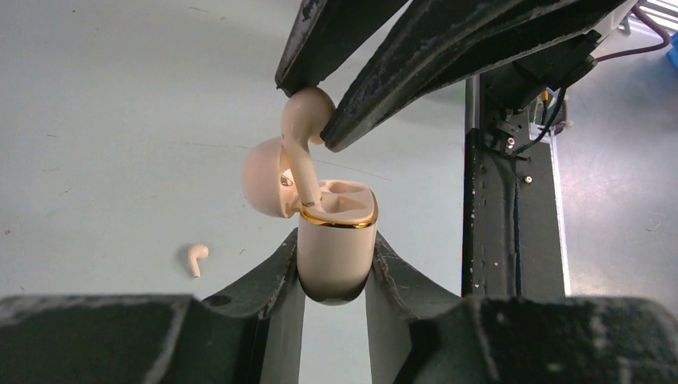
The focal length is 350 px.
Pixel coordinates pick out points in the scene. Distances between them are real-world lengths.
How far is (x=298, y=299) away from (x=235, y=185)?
0.936 ft

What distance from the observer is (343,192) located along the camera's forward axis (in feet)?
0.369

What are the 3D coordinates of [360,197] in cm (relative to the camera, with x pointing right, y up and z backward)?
(0.6, -0.1, -10.9)

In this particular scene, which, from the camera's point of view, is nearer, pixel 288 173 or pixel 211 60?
pixel 288 173

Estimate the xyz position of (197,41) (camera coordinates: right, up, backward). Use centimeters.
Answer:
(-18.6, 19.5, -44.0)

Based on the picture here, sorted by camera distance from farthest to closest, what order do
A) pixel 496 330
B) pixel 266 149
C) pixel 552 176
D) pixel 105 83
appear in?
pixel 552 176, pixel 105 83, pixel 266 149, pixel 496 330

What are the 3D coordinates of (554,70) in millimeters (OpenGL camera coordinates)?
(243, 140, -390)

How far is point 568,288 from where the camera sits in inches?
15.99

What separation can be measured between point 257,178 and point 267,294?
3.1 centimetres

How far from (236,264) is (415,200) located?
216 mm

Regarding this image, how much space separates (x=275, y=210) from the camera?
3.73 inches

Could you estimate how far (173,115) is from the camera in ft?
1.295

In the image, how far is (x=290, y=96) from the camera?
93 millimetres

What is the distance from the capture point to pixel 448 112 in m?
0.478

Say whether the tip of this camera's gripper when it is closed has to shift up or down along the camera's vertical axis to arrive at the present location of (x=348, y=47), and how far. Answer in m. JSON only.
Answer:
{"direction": "up", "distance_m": 0.057}

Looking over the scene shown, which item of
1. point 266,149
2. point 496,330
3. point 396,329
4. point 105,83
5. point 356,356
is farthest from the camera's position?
point 105,83

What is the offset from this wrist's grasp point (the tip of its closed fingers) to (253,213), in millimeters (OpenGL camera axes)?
(-93, -3, -221)

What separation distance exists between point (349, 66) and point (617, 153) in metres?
0.419

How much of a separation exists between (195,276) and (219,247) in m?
0.035

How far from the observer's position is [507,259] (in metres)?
0.404

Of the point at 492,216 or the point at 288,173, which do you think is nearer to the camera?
the point at 288,173

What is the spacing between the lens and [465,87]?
0.505 metres

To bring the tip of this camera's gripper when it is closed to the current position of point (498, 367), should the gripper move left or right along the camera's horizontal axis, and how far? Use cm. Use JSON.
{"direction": "right", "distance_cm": 1.6}

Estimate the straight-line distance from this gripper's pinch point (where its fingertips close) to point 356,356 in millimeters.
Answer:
235

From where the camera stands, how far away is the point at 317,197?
3.87 inches

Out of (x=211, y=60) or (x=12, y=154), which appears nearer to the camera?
(x=12, y=154)

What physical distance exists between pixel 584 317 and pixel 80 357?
0.047 meters
